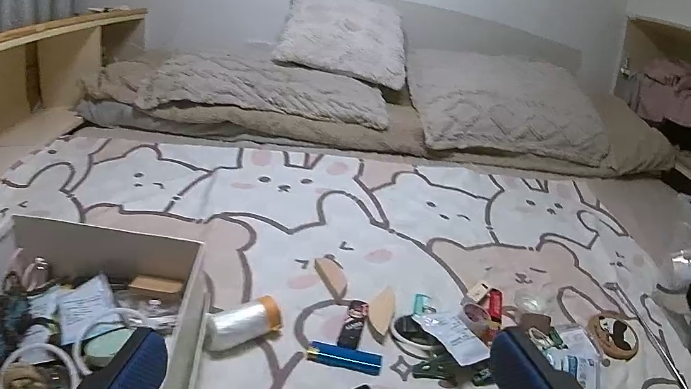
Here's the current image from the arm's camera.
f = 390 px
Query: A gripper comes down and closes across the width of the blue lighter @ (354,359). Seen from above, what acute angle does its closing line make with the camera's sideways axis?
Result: approx. 84°
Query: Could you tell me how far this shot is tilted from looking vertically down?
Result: approx. 64°
